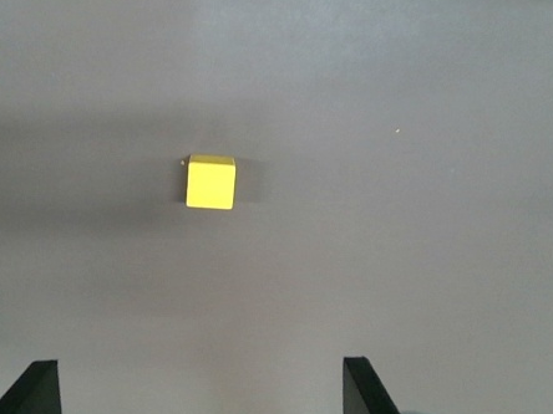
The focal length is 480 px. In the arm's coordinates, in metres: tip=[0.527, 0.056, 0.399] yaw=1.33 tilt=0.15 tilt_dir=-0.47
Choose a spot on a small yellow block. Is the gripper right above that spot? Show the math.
Small yellow block: pixel (212, 172)
Where the gripper would land: (230, 161)
Offset right in the picture ≈ -0.019 m
Offset up in the picture ≈ -0.010 m
Picture right, in the arm's axes = (cos(yaw), sin(yaw)) = (cos(1.33), sin(1.33)) = (0.238, 0.971)
Picture up, in the arm's axes = (-sin(yaw), cos(yaw)) = (-0.971, 0.238)
Move = offset right · picture right + offset up · picture up = -0.019 · (0.238, 0.971) + (-0.010) · (-0.971, 0.238) = (0.005, -0.021) m
Target = tip + move = (0.527, 0.056) + (0.005, -0.021) = (0.532, 0.035) m
Distance to move = √(0.005² + (-0.021)²) = 0.022 m
Lined up (within 0.02 m)? 0.022 ≥ 0.02, so no
